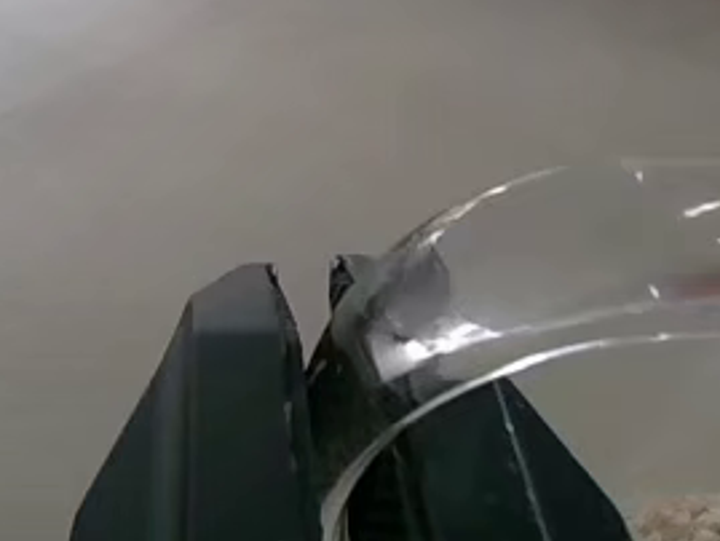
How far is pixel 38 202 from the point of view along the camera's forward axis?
206 mm

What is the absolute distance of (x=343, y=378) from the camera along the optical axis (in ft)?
0.26

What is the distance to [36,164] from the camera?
0.709ft

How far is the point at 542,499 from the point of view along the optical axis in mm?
71

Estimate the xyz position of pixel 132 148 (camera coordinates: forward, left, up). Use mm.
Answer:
(222, 48, 26)

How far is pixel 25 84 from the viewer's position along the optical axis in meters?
0.24

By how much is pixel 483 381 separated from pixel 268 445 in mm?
16

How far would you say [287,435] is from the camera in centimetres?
7.1

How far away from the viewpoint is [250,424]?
0.07 meters

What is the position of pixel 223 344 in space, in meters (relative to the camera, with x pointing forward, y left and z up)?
(0.078, 0.010, -0.005)

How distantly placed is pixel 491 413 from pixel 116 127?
17.1 centimetres

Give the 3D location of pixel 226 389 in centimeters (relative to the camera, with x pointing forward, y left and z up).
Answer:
(7.3, 0.9, -0.8)

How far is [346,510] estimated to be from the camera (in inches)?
3.05

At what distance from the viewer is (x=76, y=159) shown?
21.8cm
